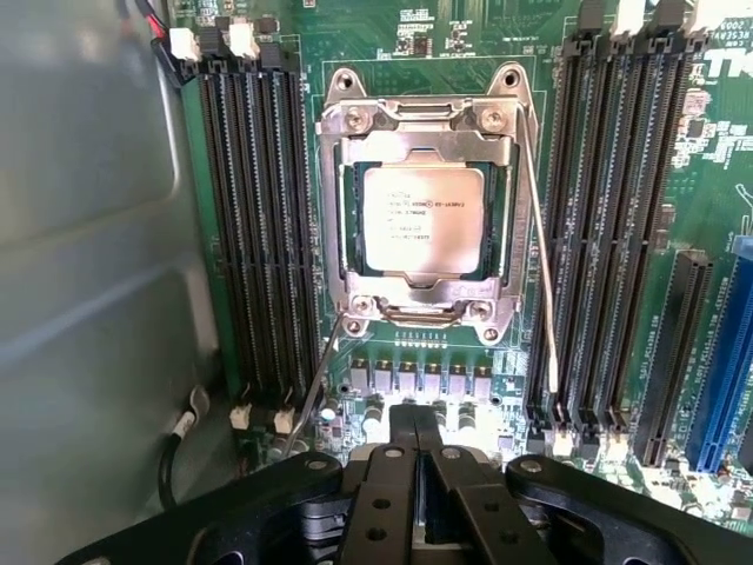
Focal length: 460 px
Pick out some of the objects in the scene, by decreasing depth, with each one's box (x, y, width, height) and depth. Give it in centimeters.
black RAM slot: [254, 73, 51, 325]; 19.3 cm
black RAM slot: [200, 77, 58, 297]; 18.8 cm
black cable: [158, 433, 24, 78]; 17.6 cm
black RAM slot: [286, 73, 34, 304]; 17.6 cm
black RAM slot: [219, 75, 65, 323]; 17.6 cm
black RAM slot: [558, 61, 54, 359]; 17.4 cm
black expansion slot: [191, 45, 128, 362]; 17.1 cm
blue expansion slot: [686, 245, 67, 228]; 16.9 cm
black RAM slot: [553, 54, 47, 371]; 16.8 cm
black RAM slot: [594, 59, 61, 355]; 16.5 cm
silver CPU processor: [316, 62, 223, 283]; 16.4 cm
metal CPU socket bracket: [316, 62, 223, 283]; 16.0 cm
black RAM slot: [567, 59, 57, 374]; 16.0 cm
black RAM slot: [633, 251, 79, 216]; 15.8 cm
green motherboard: [169, 0, 584, 536]; 15.4 cm
black RAM slot: [526, 55, 56, 370]; 14.7 cm
black RAM slot: [579, 55, 63, 359]; 14.3 cm
black RAM slot: [602, 54, 89, 373]; 14.1 cm

